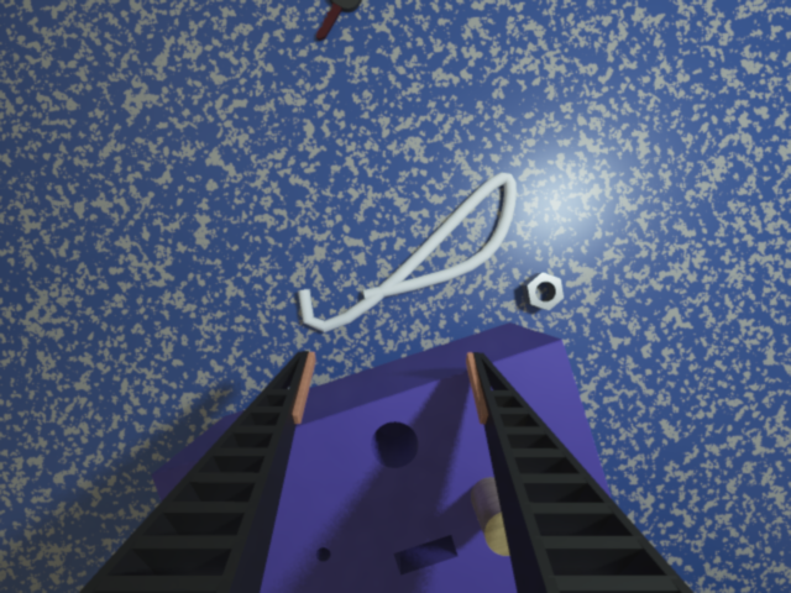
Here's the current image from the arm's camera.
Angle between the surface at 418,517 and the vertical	90°
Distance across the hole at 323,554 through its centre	0.006 meters
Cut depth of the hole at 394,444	0.032 meters
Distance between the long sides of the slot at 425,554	0.010 meters
